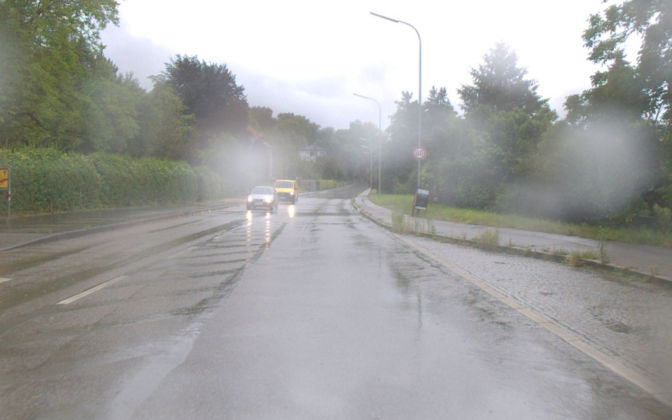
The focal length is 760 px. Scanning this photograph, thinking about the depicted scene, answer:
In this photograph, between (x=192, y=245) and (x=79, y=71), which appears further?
(x=79, y=71)

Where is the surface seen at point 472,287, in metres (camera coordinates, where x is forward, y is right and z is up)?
(11.52, 2.05, -1.10)

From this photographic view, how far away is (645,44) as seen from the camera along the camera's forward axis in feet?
69.0

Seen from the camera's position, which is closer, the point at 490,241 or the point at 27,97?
the point at 490,241

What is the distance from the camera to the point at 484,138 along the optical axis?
37.4 m

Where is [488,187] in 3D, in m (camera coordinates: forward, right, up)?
(37.47, 7.43, 1.05)

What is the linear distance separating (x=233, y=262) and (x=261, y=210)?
3243cm

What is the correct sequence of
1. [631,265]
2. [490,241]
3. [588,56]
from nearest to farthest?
1. [631,265]
2. [490,241]
3. [588,56]

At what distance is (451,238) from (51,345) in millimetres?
16308

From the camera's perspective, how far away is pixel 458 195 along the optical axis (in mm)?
42471

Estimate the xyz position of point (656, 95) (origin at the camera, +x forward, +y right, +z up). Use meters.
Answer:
(21.67, 9.07, 3.10)

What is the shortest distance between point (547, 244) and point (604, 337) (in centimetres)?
1046

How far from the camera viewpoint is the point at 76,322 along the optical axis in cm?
810

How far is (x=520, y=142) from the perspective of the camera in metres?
34.4

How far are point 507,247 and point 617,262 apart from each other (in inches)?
177

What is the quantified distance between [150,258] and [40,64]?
30.8m

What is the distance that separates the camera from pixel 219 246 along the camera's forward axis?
1773cm

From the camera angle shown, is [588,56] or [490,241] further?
[588,56]

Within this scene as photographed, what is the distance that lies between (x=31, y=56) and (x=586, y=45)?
96.8 ft

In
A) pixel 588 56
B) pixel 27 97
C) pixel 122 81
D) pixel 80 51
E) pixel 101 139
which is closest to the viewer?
pixel 588 56

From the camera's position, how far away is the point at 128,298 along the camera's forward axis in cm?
988

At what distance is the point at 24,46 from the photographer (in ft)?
128

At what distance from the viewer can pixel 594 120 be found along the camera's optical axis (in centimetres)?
2132
